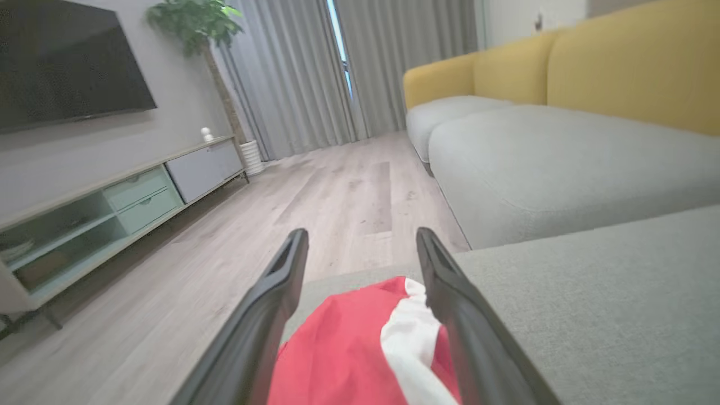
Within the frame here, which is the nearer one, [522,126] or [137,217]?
[522,126]

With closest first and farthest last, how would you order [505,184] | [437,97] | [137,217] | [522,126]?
[505,184] < [522,126] < [137,217] < [437,97]

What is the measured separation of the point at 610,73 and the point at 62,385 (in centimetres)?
215.7

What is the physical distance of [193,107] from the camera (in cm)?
259.9

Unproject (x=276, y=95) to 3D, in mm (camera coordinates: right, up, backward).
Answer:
(-1025, 1477, -3356)

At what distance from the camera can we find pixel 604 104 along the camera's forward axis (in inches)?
38.64

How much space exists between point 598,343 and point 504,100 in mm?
1936

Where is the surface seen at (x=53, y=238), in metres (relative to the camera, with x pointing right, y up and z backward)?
(-1.490, -0.109, -1.262)

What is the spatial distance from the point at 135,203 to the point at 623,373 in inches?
81.21

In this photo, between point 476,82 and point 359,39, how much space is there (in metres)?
1.517

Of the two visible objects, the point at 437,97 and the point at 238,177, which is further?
the point at 238,177

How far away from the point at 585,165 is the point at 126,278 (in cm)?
200.9

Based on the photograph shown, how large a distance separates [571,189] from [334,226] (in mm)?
1058

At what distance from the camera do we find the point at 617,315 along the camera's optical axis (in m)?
0.240

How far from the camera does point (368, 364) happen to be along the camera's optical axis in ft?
0.538

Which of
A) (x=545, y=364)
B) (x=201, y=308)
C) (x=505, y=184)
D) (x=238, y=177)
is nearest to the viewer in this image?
(x=545, y=364)

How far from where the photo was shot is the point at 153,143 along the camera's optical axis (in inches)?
83.08

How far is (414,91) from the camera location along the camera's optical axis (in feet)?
8.162

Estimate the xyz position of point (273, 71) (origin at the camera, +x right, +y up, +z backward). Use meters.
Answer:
(-1.035, 1.716, -3.246)

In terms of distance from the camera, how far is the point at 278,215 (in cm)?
175.5

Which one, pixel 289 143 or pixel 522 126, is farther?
pixel 289 143

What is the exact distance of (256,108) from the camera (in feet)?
11.238

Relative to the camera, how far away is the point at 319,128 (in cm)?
348.8
